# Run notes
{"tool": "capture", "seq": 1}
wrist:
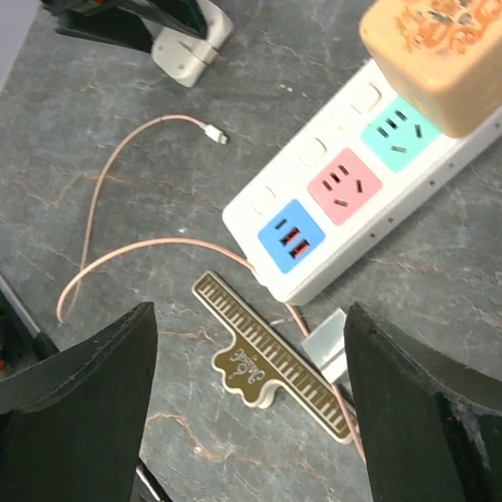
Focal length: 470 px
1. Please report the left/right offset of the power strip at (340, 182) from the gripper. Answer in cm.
5.0 right
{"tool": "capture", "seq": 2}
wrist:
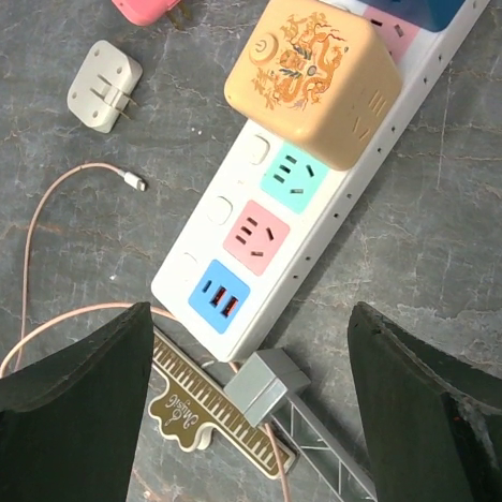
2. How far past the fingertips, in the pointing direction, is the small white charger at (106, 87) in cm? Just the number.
26.0
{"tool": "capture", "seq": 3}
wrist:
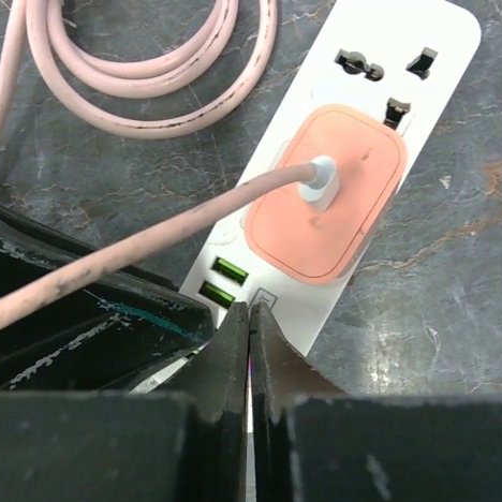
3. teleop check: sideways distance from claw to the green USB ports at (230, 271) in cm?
0.7 left
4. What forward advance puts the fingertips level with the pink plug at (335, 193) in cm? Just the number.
2.5
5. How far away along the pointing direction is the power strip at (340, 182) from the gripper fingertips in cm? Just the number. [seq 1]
11.7
